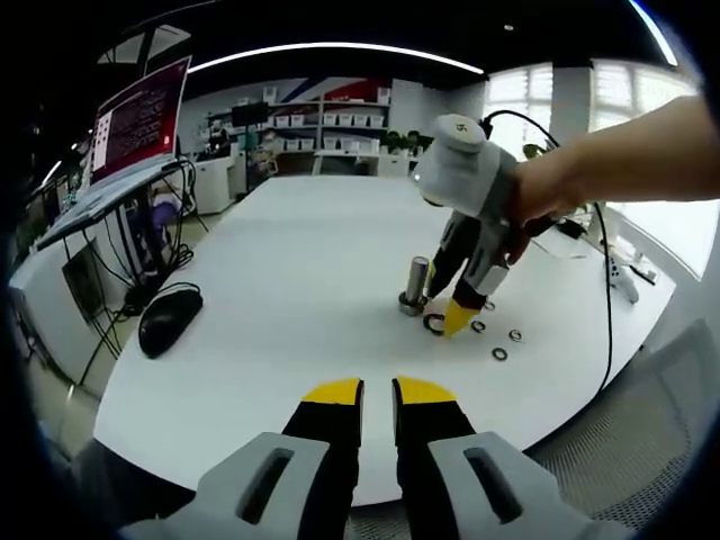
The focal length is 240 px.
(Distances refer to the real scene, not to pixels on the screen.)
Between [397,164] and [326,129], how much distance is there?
2.660 m

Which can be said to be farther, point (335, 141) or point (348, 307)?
point (335, 141)

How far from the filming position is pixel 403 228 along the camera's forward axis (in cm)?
51.8

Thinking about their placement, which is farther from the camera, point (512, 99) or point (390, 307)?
point (512, 99)

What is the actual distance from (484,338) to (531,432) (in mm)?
128

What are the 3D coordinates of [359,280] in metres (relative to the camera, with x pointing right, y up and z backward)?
(-0.019, -0.010, -0.334)

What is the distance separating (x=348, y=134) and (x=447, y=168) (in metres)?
5.252

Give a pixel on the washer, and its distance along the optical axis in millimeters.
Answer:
(433, 324), 266 millimeters

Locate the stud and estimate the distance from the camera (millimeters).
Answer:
[417, 284], 264 millimeters

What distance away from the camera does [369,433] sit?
15.5cm

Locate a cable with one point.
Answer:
[608,281]

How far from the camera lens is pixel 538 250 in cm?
50.4

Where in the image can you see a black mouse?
(169, 318)

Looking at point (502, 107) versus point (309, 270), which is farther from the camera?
point (502, 107)

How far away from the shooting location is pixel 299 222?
0.512 meters

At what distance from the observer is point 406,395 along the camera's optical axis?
3.38 inches

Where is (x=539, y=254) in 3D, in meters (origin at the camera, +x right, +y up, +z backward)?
(0.407, 0.047, -0.477)

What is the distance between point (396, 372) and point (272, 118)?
18.692 ft

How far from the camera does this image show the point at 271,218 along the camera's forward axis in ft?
1.734

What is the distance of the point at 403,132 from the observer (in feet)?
15.007

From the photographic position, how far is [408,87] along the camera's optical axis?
4.171 meters
